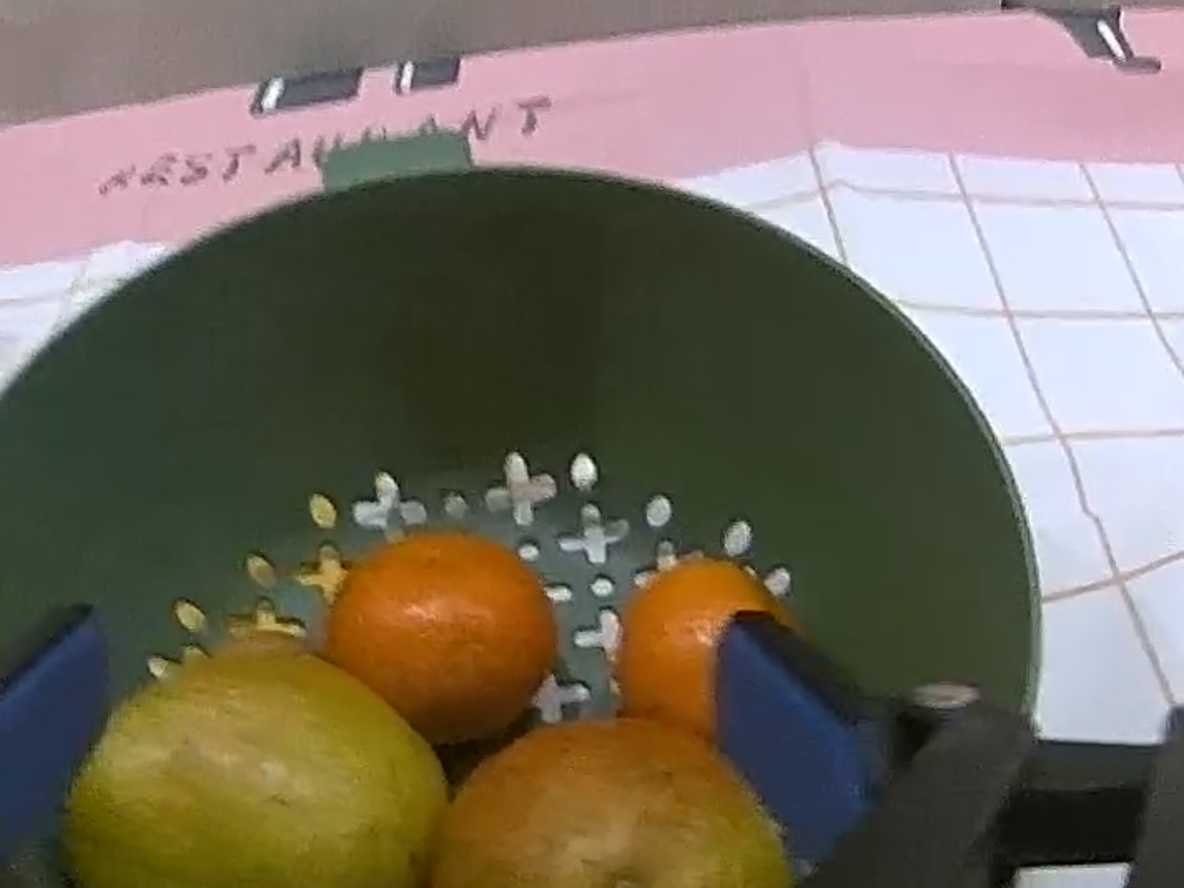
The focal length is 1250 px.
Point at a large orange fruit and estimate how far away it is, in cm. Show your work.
Position in the image: (438, 621)
Endpoints: (361, 557), (533, 697)
Apparent span = sqrt((533 - 361)^2 + (697 - 557)^2) = 222 px
Real span: about 4.5 cm
Distance = focal length * real span / apparent span = 1250 * 4.5 / 222 = 25.3 cm
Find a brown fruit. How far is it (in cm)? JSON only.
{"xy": [622, 830], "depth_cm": 17.2}
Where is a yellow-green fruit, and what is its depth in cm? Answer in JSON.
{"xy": [253, 794], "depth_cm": 19.6}
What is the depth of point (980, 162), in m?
0.37
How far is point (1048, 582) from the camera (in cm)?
25.2
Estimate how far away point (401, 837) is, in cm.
19.9
